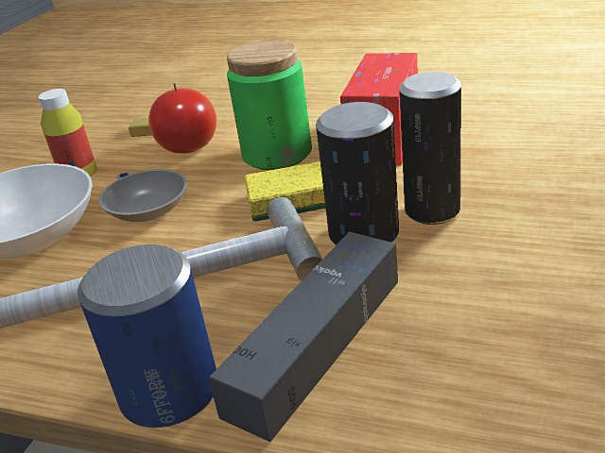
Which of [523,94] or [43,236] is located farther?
[523,94]

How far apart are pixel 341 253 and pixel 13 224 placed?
386 millimetres

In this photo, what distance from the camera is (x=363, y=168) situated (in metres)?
0.58

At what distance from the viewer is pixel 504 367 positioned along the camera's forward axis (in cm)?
49.5

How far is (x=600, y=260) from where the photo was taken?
1.912 feet

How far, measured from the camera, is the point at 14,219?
75.2 cm

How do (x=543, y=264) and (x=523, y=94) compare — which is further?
(x=523, y=94)

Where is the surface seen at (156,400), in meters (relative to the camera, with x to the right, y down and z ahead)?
(-0.098, 0.117, 0.466)

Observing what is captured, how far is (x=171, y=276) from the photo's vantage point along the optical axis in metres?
0.45

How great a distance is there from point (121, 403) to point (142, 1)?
1.18 metres

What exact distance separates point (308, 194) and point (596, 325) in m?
0.29

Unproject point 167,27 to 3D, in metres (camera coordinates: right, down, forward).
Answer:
(-0.254, -0.376, 1.316)

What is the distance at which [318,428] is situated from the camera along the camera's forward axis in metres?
0.47

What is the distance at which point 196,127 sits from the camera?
0.81 m

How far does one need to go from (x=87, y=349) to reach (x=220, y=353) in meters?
0.11

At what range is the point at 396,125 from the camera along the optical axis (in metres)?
0.73
